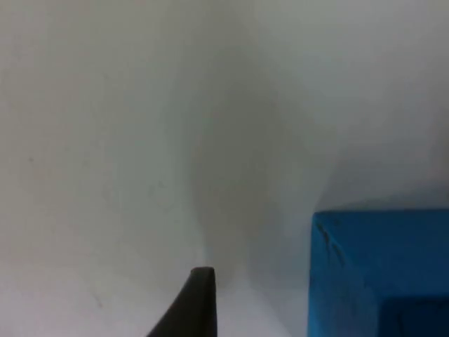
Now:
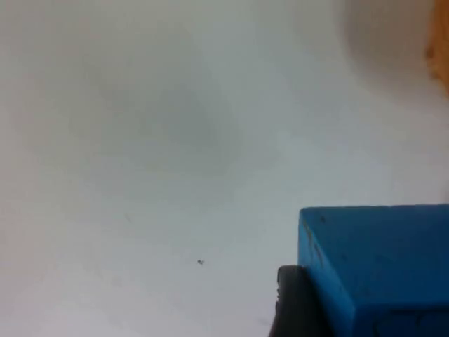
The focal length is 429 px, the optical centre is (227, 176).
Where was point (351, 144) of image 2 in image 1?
out of view
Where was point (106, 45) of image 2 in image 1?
out of view
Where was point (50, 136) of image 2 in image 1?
out of view
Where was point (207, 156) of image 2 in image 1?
[278, 217]
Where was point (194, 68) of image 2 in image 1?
[297, 33]
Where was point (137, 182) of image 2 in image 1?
[129, 242]
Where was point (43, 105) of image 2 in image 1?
out of view
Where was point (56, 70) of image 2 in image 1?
out of view
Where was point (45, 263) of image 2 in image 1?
out of view
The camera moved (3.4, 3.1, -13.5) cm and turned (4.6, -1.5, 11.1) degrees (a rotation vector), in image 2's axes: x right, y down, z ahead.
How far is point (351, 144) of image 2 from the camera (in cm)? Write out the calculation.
Match in image 1: out of view, so can't triangulate
Estimated depth ≈ 27.1 cm
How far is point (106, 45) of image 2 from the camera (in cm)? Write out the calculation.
Match in image 1: out of view, so can't triangulate
Estimated depth ≈ 24.7 cm
